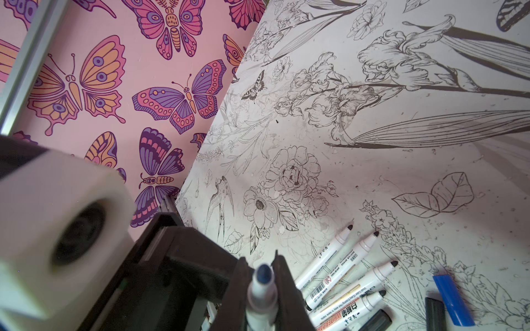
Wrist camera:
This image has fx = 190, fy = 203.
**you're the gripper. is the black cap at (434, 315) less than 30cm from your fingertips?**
yes

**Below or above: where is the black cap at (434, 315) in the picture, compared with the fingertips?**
below

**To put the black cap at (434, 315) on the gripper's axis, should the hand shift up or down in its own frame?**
down

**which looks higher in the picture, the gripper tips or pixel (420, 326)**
the gripper tips

